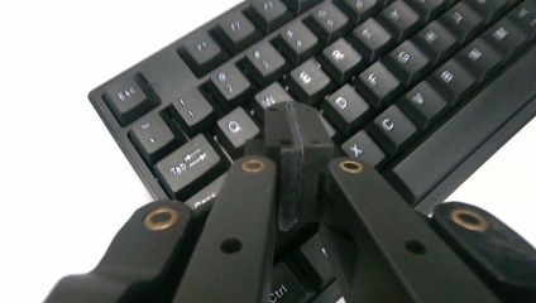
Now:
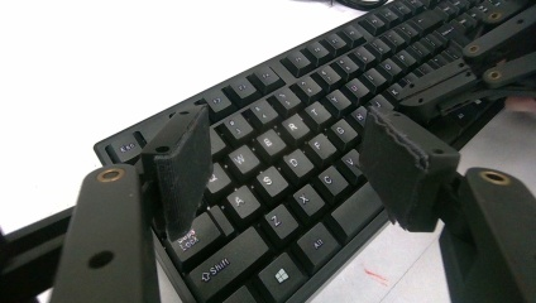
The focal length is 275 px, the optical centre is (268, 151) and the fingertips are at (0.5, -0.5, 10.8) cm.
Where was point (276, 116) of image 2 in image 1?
[314, 44]
